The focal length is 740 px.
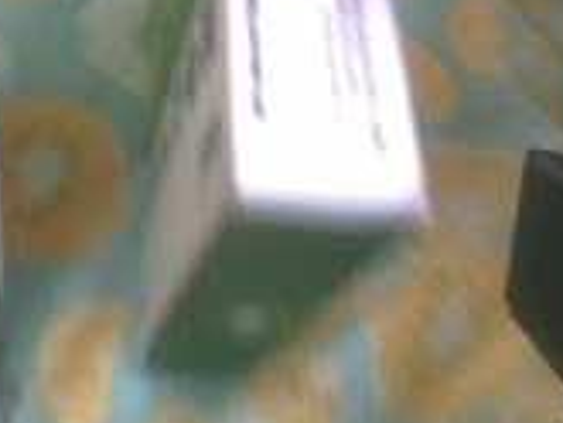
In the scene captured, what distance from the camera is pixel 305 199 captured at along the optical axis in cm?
10.0

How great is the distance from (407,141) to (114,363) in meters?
0.096

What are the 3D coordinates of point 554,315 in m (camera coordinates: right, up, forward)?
(0.032, -0.012, 0.095)

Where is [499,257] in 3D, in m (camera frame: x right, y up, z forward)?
(0.058, -0.012, 0.213)

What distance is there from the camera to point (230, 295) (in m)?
0.130

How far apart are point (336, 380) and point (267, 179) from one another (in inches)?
3.89

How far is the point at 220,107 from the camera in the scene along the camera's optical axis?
0.108 meters

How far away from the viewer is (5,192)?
18.2 cm

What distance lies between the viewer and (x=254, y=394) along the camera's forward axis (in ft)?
0.583

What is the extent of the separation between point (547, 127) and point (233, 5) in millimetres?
162

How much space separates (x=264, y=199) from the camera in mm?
98

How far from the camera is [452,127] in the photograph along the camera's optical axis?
22.9 cm

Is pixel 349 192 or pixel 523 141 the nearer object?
pixel 349 192

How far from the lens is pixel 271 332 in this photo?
0.152 meters

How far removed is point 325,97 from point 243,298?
0.139ft

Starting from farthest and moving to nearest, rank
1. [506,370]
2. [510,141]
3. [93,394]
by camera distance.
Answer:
1. [510,141]
2. [506,370]
3. [93,394]

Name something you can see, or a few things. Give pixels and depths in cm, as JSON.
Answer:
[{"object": "green box", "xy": [278, 63], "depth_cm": 10.5}]
